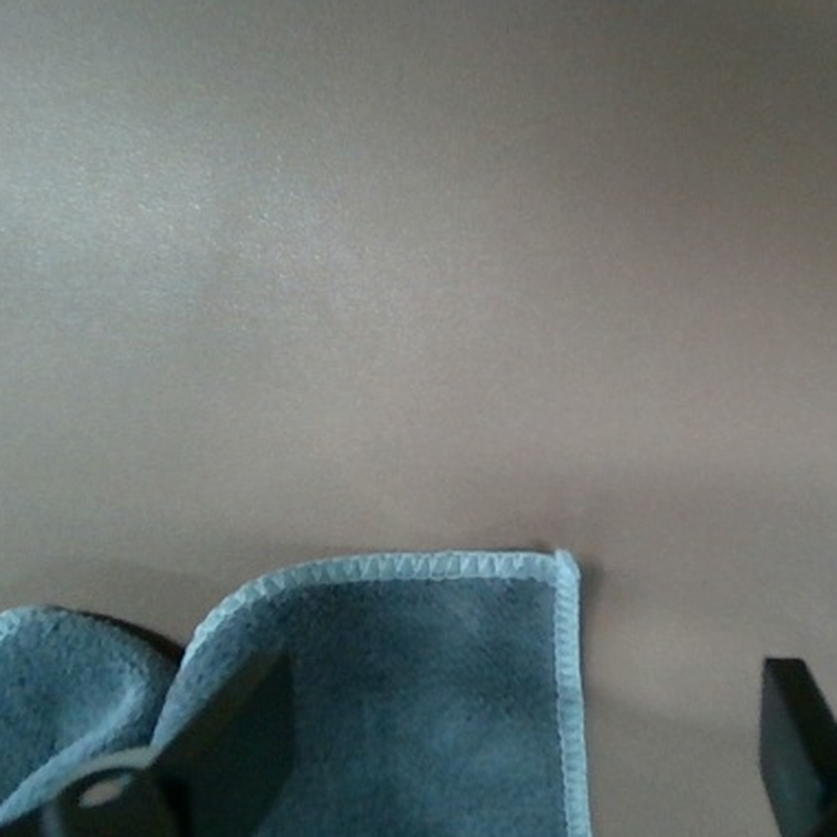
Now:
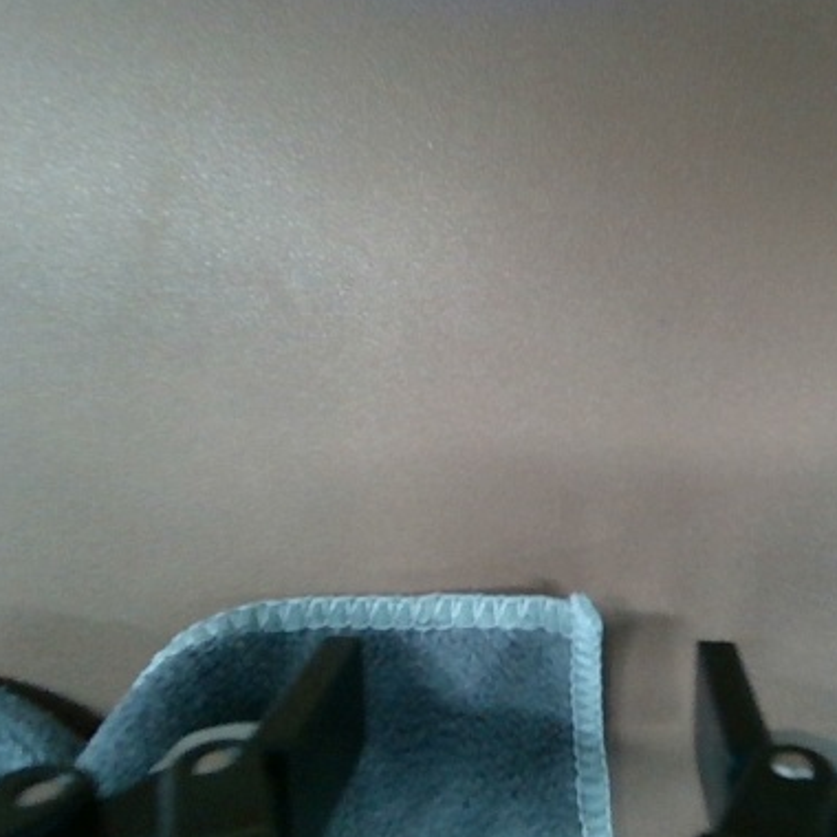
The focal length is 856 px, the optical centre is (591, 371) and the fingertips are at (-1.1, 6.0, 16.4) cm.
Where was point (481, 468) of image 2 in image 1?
[486, 452]
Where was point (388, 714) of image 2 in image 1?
[408, 648]
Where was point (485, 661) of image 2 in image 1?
[487, 604]
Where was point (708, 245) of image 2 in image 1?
[671, 276]
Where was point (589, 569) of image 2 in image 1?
[571, 533]
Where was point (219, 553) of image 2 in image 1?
[275, 520]
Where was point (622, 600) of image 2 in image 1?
[597, 556]
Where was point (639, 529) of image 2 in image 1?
[613, 502]
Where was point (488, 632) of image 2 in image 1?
[490, 580]
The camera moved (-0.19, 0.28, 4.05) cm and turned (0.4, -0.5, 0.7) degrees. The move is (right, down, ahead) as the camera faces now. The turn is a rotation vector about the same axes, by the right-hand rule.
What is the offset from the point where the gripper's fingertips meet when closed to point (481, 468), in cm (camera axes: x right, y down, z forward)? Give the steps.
Same point in image 1: (486, 452)
Lens distortion: small, but there's too little parallax to triangulate reliably
Depth ≈ 16.2 cm
Right of the camera = (x − centre x) × depth ÷ focal length = (481 − 591) × 16.2 ÷ 856 = -2.1 cm
Down from the camera = (y − centre y) × depth ÷ focal length = (468 − 371) × 16.2 ÷ 856 = 1.8 cm
Offset = (right, down, depth) − fingertips = (-2.1, 1.8, 16.2) − (-1.1, 6.0, 16.4) = (-1.0, -4.2, -0.2) cm
Between the fingers? no
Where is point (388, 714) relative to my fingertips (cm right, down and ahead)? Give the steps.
Same point in image 1: (408, 648)
Lens distortion: small
Corrected for the turn = (408, 648) rotated by (-0.4, 0.5, -0.7) degrees = (419, 656)
Shift in y = 656 − 714 = -58 px
Pixels from centre = 656 − 371 = 285 px
Depth = (focal length × move down − pixels from centre × move ahead) ÷ shift = (856 × 0.28 − 285 × 4.05) ÷ (-58) = (239.68 − 1154.25) ÷ (-58) = -914.57 ÷ (-58) = 15.8 cm
Right of the camera = (x − centre x) × depth ÷ focal length = (388 − 591) × 15.8 ÷ 856 = -3.7 cm
Down from the camera = (y − centre y) × depth ÷ focal length = (714 − 371) × 15.8 ÷ 856 = 6.3 cm
Offset = (right, down, depth) − fingertips = (-3.7, 6.3, 15.8) − (-1.1, 6.0, 16.4) = (-2.6, 0.3, -0.6) cm
Between the fingers? maybe
